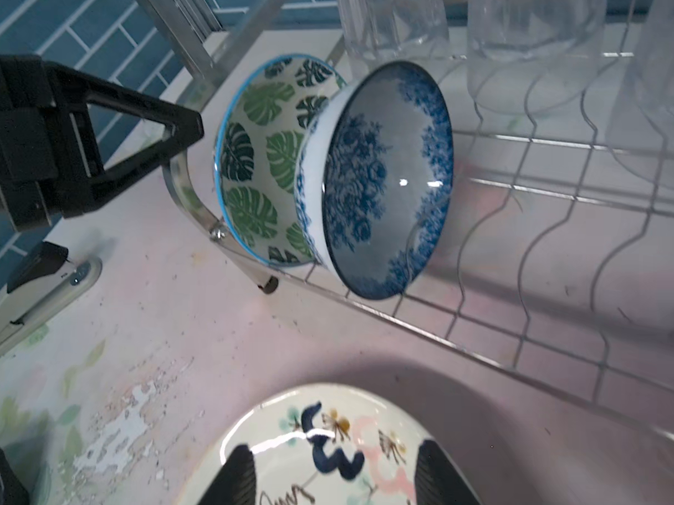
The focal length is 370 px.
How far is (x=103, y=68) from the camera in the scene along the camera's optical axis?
1.864ft

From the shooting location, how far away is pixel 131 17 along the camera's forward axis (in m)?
0.58

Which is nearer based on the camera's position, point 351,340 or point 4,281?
point 351,340

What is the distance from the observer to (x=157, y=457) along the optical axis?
29.3cm

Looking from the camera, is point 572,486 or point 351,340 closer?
point 572,486

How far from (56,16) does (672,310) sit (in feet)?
2.39

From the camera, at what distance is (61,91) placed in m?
0.16

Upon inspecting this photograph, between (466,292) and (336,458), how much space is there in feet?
0.44

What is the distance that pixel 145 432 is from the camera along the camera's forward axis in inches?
12.12

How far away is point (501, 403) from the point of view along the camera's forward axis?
0.746 feet

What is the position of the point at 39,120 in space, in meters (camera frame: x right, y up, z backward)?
(-0.121, 0.050, -0.149)

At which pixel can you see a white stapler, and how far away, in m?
[36,297], 0.406 m

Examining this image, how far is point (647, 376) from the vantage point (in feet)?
0.69

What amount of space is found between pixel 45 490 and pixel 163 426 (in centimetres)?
12.3

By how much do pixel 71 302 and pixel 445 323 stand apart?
1.357 ft

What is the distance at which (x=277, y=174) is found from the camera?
0.26 m

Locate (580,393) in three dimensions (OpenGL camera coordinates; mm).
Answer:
(137, -75, -216)

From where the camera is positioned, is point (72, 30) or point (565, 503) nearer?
point (565, 503)
